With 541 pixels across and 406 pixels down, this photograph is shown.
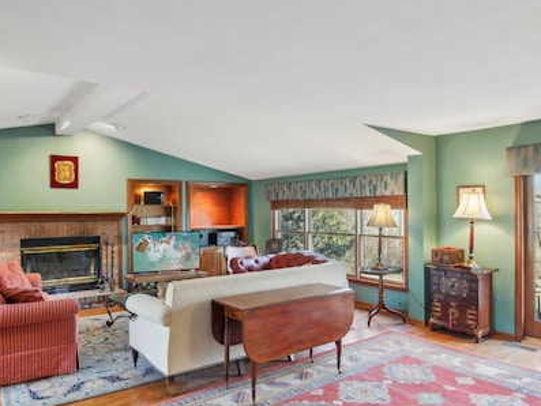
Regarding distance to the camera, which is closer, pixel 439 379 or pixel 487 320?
pixel 439 379

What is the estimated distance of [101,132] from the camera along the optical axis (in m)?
6.22

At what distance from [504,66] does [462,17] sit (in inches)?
33.4

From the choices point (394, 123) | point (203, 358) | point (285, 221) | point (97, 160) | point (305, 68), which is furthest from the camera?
point (285, 221)

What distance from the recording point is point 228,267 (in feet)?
21.8

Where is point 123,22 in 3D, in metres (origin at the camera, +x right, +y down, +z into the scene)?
(-0.66, -0.81, 1.90)

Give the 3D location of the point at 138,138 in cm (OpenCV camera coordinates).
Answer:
(-194, -94, 617)

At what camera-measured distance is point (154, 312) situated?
9.87ft

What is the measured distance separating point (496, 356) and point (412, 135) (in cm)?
237

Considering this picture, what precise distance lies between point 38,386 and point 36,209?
321 centimetres

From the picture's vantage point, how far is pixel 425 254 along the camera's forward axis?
4.86m

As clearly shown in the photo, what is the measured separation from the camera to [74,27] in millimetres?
1943

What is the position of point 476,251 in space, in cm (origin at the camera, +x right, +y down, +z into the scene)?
(219, 52, 460)

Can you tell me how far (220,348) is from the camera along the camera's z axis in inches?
128

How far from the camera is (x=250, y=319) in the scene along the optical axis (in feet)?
9.34

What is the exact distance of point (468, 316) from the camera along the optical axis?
4264mm

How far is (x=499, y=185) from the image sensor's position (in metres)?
4.38

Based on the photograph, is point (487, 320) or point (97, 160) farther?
point (97, 160)

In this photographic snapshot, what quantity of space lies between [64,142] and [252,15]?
497 cm

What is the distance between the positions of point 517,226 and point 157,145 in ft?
15.7

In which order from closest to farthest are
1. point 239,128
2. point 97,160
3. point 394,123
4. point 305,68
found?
point 305,68
point 394,123
point 239,128
point 97,160

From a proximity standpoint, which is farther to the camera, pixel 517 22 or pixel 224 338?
pixel 224 338

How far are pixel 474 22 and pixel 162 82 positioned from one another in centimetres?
193
